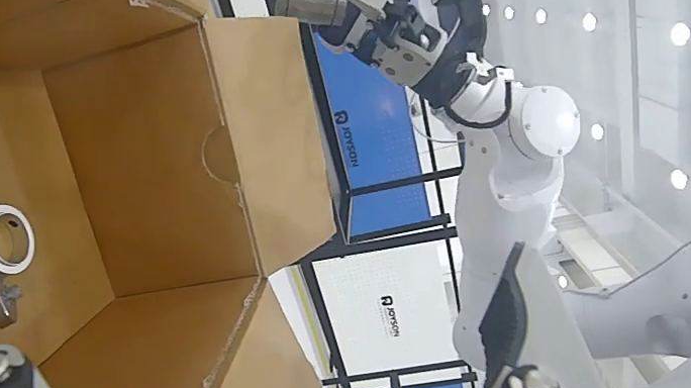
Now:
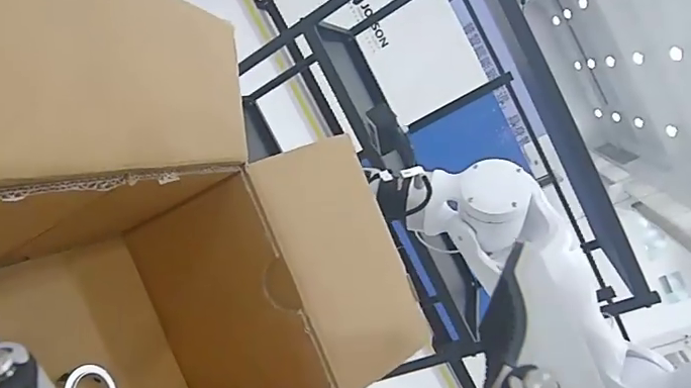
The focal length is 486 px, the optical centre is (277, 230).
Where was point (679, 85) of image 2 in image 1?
[534, 45]
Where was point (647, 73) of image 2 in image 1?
[512, 28]
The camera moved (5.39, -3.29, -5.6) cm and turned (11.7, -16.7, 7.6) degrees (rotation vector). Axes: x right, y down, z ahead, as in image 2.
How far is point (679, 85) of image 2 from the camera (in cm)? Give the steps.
Same point in image 1: (534, 45)
Lens distortion: too large to triangulate
Depth ≈ 487.8 cm
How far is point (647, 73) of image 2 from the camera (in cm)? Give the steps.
Same point in image 1: (512, 28)
Lens distortion: too large to triangulate
Depth ≈ 517.9 cm
